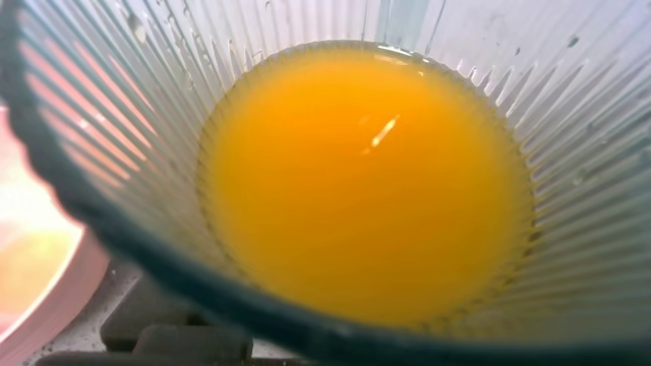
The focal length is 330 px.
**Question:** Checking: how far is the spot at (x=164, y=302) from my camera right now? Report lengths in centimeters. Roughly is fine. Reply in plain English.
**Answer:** It's 8 cm away.

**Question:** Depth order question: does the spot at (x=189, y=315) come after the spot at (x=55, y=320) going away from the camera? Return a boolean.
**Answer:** false

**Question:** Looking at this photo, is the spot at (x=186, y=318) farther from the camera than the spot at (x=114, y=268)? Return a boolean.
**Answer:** false

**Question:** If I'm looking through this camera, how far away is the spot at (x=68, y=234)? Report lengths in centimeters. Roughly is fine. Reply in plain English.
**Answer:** About 22 cm from the camera.

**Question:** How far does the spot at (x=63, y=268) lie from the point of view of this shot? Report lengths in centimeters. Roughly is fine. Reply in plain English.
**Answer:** 14 cm, roughly.

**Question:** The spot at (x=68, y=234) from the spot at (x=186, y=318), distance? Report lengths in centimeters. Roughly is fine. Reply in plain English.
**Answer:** ~20 cm

